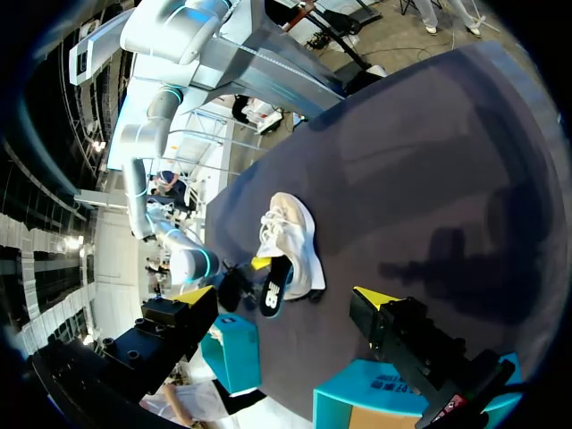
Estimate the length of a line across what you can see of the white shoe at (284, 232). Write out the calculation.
True size ≈ 26.6 cm
Edge pixels: (277, 193), (296, 298)
Size in pixels = sqrt((296 - 277)^2 + (298 - 193)^2) = 107 px
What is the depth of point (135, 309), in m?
4.888
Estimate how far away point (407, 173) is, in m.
0.299
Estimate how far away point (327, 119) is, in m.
0.475
